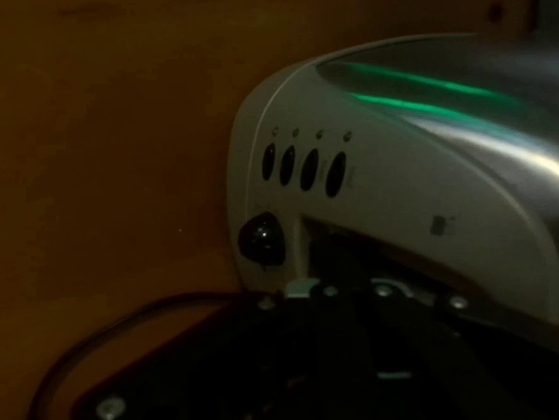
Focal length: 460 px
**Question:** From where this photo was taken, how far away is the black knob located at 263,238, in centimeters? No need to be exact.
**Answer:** Estimated at 21 cm.

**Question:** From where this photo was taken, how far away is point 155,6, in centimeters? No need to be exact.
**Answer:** Estimated at 23 cm.

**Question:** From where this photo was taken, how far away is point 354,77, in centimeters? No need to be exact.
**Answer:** Estimated at 20 cm.

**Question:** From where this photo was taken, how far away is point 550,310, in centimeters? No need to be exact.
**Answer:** Estimated at 13 cm.

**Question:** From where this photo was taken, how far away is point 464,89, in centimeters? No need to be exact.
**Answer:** Estimated at 17 cm.

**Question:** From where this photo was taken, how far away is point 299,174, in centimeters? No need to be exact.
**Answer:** Estimated at 19 cm.

